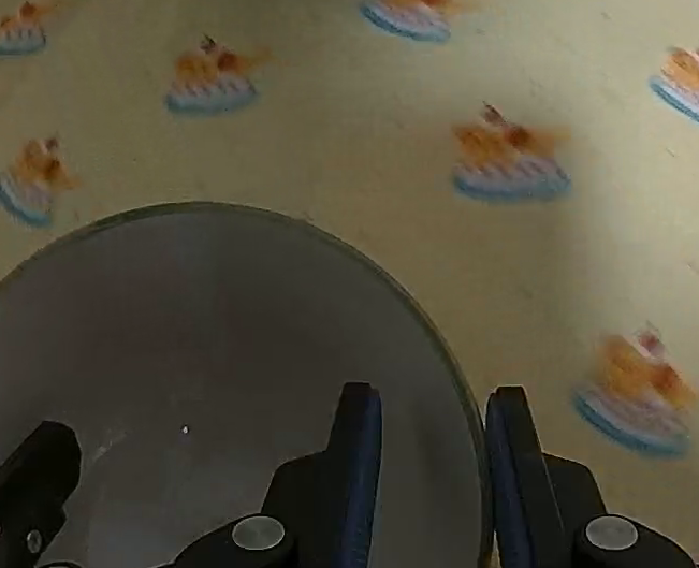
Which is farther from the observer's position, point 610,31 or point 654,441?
point 610,31

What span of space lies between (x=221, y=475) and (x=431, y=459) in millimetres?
61

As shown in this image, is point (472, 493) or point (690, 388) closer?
point (472, 493)

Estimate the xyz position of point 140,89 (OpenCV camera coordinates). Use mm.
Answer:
(-84, -75, 244)

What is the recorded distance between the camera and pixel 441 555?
4.60 inches

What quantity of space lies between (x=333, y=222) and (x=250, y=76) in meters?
0.070

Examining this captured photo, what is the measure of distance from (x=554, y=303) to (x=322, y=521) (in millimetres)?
128

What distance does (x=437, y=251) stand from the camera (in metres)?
0.204

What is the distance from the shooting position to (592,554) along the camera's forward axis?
7.4 centimetres

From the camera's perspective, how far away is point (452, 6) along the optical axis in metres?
0.235

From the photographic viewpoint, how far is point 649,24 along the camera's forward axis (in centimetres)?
22.0

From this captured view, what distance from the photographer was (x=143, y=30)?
254mm

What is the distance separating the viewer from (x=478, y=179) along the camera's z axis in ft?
0.689

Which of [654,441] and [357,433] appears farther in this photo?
[654,441]

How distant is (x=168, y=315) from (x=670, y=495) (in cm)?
14.7

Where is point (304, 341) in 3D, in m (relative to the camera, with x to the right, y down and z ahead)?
(-0.010, 0.013, 0.145)

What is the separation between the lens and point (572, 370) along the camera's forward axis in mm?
187
